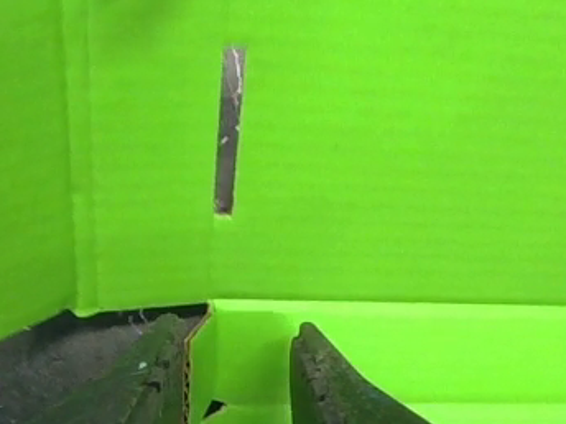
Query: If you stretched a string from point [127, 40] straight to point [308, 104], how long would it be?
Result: About 0.04 meters
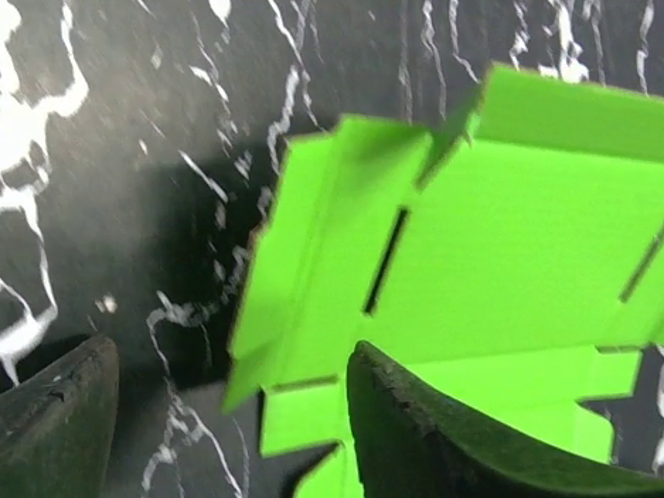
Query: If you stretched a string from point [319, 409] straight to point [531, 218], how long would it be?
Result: About 0.09 meters
